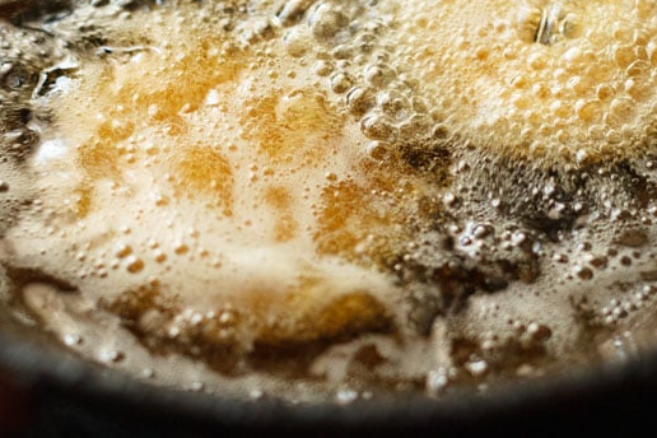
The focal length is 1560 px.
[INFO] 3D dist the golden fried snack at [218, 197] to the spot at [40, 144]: 4.2 cm.
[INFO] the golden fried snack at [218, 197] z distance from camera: 33.0 cm.
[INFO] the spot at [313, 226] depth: 32.7 cm.
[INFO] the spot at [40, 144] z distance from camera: 34.0 cm.
